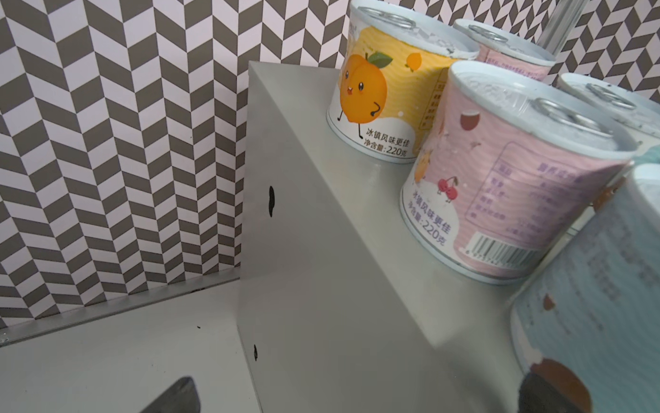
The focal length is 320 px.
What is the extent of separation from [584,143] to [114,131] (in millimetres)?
397

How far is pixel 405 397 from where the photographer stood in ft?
0.402

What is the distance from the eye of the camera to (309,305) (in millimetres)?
198

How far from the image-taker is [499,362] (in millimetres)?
107

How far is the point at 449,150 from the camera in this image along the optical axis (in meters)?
0.119

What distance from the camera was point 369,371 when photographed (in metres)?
0.143

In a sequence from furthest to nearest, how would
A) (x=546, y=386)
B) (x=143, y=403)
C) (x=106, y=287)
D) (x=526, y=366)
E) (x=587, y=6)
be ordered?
(x=587, y=6) → (x=106, y=287) → (x=143, y=403) → (x=526, y=366) → (x=546, y=386)

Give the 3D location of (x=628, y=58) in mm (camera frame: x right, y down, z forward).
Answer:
(495, -233, 498)

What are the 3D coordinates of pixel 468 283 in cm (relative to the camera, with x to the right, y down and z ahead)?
(5.8, 3.0, 13.0)

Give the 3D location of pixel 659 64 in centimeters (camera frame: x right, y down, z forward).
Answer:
(51.7, -21.1, 46.8)

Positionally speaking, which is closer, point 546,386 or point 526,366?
point 546,386

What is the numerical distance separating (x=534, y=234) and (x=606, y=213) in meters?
0.025

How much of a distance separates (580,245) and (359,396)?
116mm

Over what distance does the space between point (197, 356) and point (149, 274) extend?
0.139 m

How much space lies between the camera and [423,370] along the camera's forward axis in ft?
0.362

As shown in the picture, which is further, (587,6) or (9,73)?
(587,6)

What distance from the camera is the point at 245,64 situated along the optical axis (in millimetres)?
365

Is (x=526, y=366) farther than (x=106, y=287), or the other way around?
(x=106, y=287)

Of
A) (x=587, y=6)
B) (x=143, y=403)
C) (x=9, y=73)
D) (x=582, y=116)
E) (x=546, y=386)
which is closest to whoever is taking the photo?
(x=546, y=386)

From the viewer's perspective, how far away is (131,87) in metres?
0.330

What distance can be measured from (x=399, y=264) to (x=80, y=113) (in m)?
0.347

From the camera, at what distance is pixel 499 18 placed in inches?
19.60

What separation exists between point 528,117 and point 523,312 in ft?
0.222
